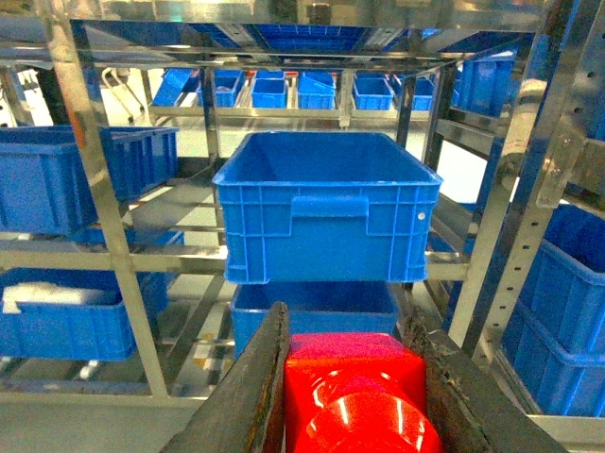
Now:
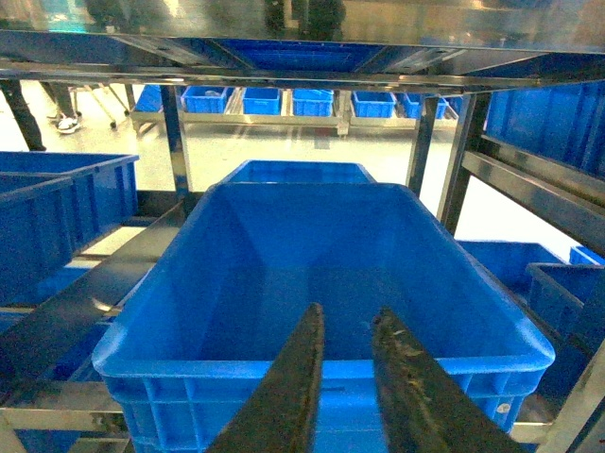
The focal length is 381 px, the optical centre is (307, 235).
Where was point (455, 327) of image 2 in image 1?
hidden
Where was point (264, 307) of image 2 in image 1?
hidden
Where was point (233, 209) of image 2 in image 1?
[262, 152]
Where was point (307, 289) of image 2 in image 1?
hidden
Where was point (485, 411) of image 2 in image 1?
[411, 213]
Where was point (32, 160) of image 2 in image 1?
hidden
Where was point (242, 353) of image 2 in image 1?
hidden
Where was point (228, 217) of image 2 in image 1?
[258, 157]
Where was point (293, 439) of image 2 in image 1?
on the gripper
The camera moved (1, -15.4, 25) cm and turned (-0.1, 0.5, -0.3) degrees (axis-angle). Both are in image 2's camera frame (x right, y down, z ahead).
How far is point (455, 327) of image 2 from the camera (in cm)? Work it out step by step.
Same point in image 1: hidden, so can't triangulate
Estimated depth ≈ 40.8 cm
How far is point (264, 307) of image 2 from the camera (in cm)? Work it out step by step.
Same point in image 1: hidden, so can't triangulate
Estimated depth ≈ 59.5 cm
